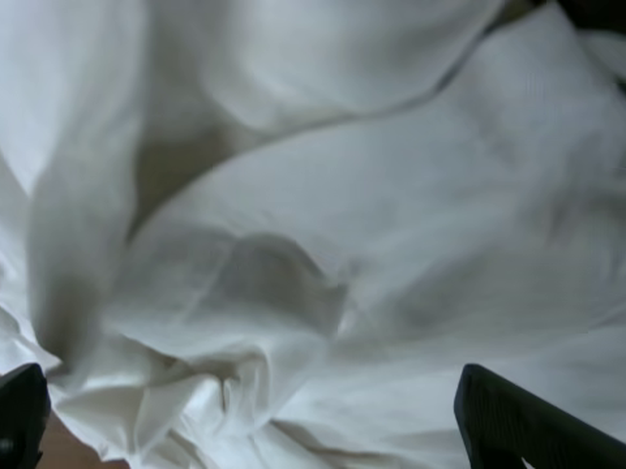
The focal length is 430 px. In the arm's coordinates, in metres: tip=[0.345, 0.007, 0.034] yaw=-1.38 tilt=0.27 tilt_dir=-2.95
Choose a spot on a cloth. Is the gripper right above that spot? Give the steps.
Cloth: at (424, 232)
Where the gripper would land: (253, 247)
Gap right in the image ≈ 0.052 m
Gap up in the image ≈ 0.005 m
Image right, in the arm's axes = (cos(yaw), sin(yaw)) = (cos(-1.38), sin(-1.38)) = (0.190, -0.982)
Image up, in the arm's axes = (-sin(yaw), cos(yaw)) = (0.982, 0.190)
Move = gap right × image right + gap up × image up = 0.052 × (0.190, -0.982) + 0.005 × (0.982, 0.190) = (0.015, -0.050) m
New position = tip + move = (0.345, 0.007) + (0.015, -0.050) = (0.360, -0.043) m
Length of the move = √(0.015² + (-0.050)²) = 0.052 m
Lined up (within 0.02 m)? 0.052 ≥ 0.02, so no
